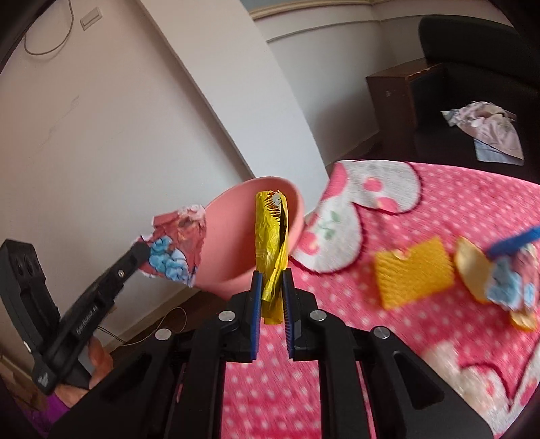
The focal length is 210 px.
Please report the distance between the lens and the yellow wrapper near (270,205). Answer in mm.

About 145 mm.

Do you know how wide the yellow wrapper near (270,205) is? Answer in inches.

Best guess: 0.8 in.

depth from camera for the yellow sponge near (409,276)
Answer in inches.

About 6.4 in.

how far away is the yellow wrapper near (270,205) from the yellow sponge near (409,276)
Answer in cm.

About 14.9 cm.

